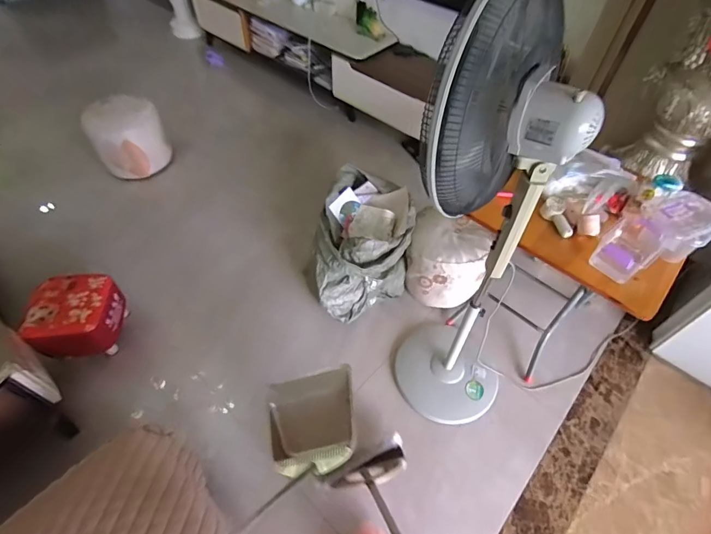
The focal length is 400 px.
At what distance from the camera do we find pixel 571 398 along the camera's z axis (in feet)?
5.170

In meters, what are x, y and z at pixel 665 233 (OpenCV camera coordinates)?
(0.828, -0.088, 1.058)

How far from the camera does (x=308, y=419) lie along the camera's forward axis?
3.654 feet

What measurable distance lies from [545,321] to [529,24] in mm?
1229

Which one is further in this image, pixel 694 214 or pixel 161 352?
pixel 161 352

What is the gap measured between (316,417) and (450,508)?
2.032 feet

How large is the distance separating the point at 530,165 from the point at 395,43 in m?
2.017

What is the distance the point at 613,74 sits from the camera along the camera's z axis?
1.742 metres

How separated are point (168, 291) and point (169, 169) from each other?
743 mm

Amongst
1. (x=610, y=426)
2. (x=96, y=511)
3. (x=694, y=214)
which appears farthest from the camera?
(x=610, y=426)

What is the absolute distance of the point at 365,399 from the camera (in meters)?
1.531

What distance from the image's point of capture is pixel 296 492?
1.182 meters

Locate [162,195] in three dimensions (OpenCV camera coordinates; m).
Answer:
(-1.180, -0.439, 2.427)

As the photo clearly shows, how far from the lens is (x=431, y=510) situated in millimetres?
1331

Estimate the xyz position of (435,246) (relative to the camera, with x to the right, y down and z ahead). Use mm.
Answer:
(317, -81, 1571)

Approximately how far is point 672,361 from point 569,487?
2.757ft

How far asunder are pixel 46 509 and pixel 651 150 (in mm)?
2102

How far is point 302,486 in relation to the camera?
1.191 m

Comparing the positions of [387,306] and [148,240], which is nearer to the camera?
[387,306]

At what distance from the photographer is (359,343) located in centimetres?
165.1

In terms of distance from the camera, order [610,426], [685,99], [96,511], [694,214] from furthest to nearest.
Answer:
[610,426] > [685,99] > [694,214] > [96,511]

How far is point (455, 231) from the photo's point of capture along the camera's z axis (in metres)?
1.606

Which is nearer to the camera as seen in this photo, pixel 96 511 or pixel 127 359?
pixel 96 511
